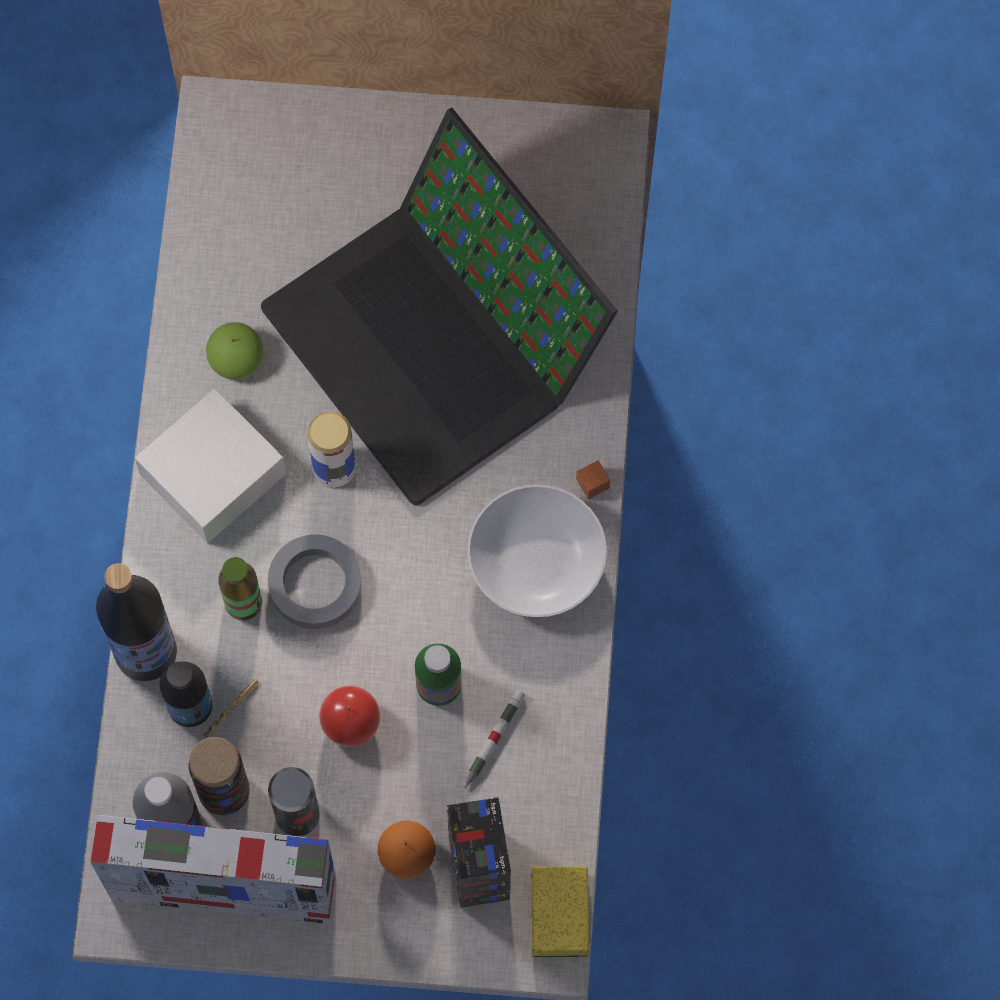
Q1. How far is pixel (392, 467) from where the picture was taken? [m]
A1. 3.89 m

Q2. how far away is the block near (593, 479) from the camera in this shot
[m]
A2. 3.87 m

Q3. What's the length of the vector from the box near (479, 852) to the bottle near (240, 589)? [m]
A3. 0.44 m

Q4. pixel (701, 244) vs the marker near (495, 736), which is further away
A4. pixel (701, 244)

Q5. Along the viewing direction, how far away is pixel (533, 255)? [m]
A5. 3.83 m

